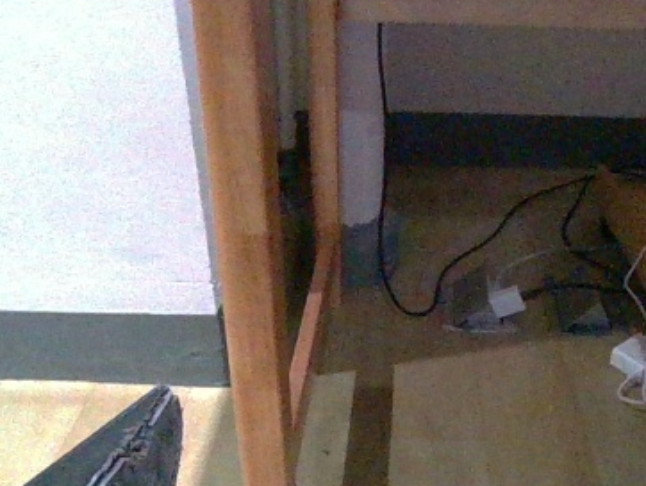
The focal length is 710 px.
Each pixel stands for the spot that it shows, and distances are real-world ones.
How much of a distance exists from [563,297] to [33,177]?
0.764 m

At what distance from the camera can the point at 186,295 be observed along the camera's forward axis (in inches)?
33.82

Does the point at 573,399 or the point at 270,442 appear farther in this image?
the point at 573,399

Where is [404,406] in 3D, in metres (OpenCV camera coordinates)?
(0.104, 0.208, 0.895)

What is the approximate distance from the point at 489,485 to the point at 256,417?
343 millimetres

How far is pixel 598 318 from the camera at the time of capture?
3.363 ft

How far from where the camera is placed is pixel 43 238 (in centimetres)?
84.3

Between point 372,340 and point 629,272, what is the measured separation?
435 millimetres

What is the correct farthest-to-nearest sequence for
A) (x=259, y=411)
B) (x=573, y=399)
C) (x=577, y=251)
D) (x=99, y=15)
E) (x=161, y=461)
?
(x=577, y=251) → (x=573, y=399) → (x=99, y=15) → (x=259, y=411) → (x=161, y=461)

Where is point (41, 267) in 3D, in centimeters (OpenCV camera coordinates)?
(-32.3, 2.9, 86.1)

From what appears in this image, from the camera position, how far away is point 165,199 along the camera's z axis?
80.3 centimetres

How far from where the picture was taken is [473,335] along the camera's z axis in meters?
1.023

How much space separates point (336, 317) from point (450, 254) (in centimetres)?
26.4

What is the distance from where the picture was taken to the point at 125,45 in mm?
722

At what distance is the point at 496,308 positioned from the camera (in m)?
1.060

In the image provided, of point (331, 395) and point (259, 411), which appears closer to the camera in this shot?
point (259, 411)

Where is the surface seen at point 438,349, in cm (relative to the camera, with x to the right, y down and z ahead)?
(16.4, 15.1, 99.7)

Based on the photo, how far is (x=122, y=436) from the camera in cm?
8.9

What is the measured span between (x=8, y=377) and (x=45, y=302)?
0.145 m

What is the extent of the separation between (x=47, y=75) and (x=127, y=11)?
11.2cm

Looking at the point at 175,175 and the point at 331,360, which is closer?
the point at 175,175

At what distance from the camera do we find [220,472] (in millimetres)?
812

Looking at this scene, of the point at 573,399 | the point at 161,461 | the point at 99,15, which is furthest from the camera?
the point at 573,399
